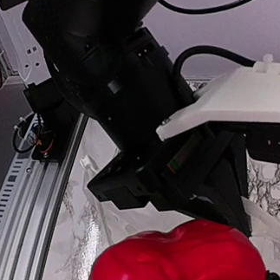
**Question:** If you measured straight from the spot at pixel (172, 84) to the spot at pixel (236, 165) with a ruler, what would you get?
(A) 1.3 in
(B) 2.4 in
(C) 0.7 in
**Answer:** (B)

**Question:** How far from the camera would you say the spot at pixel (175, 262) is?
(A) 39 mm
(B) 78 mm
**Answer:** (B)

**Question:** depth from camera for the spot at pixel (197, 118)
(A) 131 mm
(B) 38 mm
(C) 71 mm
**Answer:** (A)

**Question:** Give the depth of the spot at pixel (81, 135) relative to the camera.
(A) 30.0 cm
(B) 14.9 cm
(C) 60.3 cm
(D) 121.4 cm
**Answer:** (C)

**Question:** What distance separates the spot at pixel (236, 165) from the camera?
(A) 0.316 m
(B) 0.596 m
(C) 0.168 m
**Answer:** (C)

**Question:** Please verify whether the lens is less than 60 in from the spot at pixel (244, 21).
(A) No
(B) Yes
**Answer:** (B)

